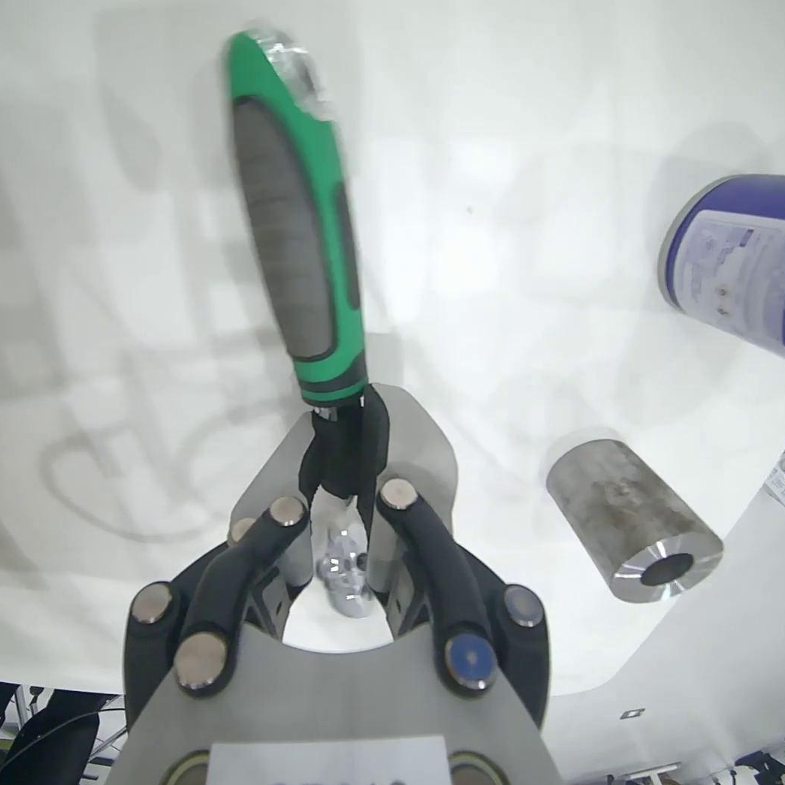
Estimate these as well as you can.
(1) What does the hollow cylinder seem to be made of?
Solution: Metal
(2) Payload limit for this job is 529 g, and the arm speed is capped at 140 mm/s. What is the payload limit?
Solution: The payload limit is 529 g.
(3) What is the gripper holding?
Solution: A tool with a green and grey handle.
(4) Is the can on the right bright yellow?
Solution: No, it's blue and white.
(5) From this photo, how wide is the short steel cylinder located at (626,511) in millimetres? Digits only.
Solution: 38
